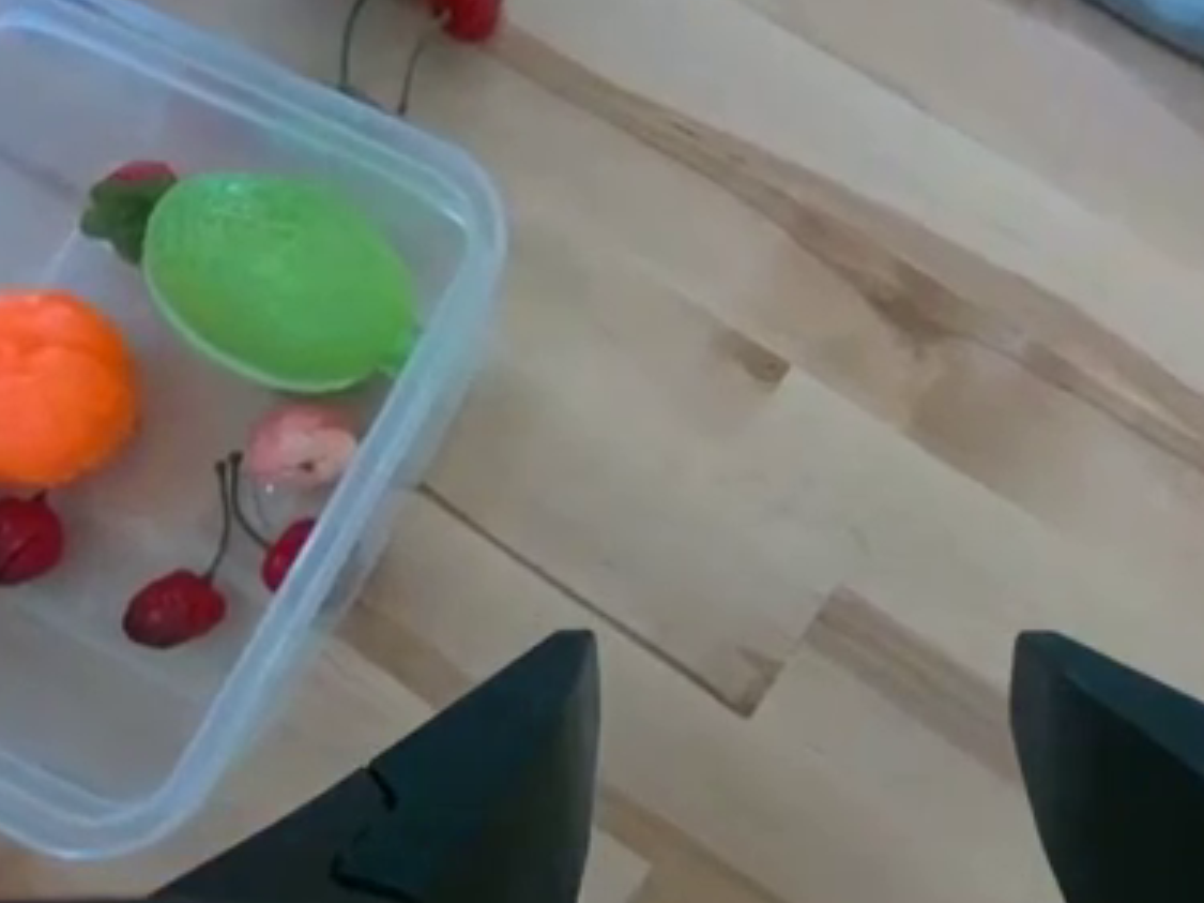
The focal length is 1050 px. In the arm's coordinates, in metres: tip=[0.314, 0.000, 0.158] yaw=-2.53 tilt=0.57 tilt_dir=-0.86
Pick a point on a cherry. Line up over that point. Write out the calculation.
Cherry: pixel (20, 538)
Spot straight below the gripper: (814, 703)
Gap right in the picture: about -0.204 m
Gap up in the picture: about 0.039 m
Picture right, in the arm's axes = (cos(yaw), sin(yaw)) = (cos(-2.53), sin(-2.53)) = (-0.819, -0.574)
Picture up, in the arm's axes = (-sin(yaw), cos(yaw)) = (0.574, -0.819)
Move = gap right * picture right + gap up * picture up = -0.204 * (-0.819, -0.574) + 0.039 * (0.574, -0.819) = (0.189, 0.085) m
New position = tip + move = (0.314, 0.000) + (0.189, 0.085) = (0.503, 0.085) m
Length of the move = sqrt(0.189^2 + 0.085^2) = 0.207 m
Already lined up (within 0.02 m)? 0.207 >= 0.02, so no
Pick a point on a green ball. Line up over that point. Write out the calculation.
Green ball: pixel (284, 290)
Spot straight below the gripper: (814, 703)
Gap right in the picture: about -0.126 m
Gap up in the picture: about 0.094 m
Picture right, in the arm's axes = (cos(yaw), sin(yaw)) = (cos(-2.53), sin(-2.53)) = (-0.819, -0.574)
Picture up, in the arm's axes = (-sin(yaw), cos(yaw)) = (0.574, -0.819)
Move = gap right * picture right + gap up * picture up = -0.126 * (-0.819, -0.574) + 0.094 * (0.574, -0.819) = (0.157, -0.005) m
New position = tip + move = (0.314, 0.000) + (0.157, -0.005) = (0.471, -0.005) m
Length of the move = sqrt(0.157^2 + (-0.005)^2) = 0.157 m
Already lined up (within 0.02 m)? 0.157 >= 0.02, so no
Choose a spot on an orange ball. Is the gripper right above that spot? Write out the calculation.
Orange ball: pixel (20, 400)
Spot straight below the gripper: (814, 703)
Gap right in the picture: about -0.193 m
Gap up in the picture: about 0.069 m
Picture right, in the arm's axes = (cos(yaw), sin(yaw)) = (cos(-2.53), sin(-2.53)) = (-0.819, -0.574)
Picture up, in the arm's axes = (-sin(yaw), cos(yaw)) = (0.574, -0.819)
Move = gap right * picture right + gap up * picture up = -0.193 * (-0.819, -0.574) + 0.069 * (0.574, -0.819) = (0.198, 0.054) m
New position = tip + move = (0.314, 0.000) + (0.198, 0.054) = (0.512, 0.054) m
Length of the move = sqrt(0.198^2 + 0.054^2) = 0.205 m
Lined up (within 0.02 m)? 0.205 >= 0.02, so no
